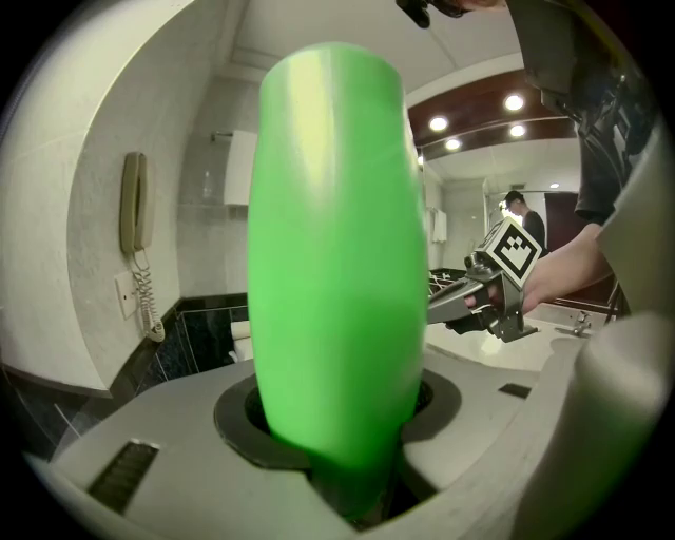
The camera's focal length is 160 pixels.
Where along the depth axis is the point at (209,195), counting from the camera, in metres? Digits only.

0.566

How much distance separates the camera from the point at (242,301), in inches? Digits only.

27.5

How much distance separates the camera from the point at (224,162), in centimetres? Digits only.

57.5

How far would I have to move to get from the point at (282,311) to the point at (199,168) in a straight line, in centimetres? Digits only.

87.5

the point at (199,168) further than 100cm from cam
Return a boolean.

false

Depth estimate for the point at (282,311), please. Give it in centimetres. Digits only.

4.9

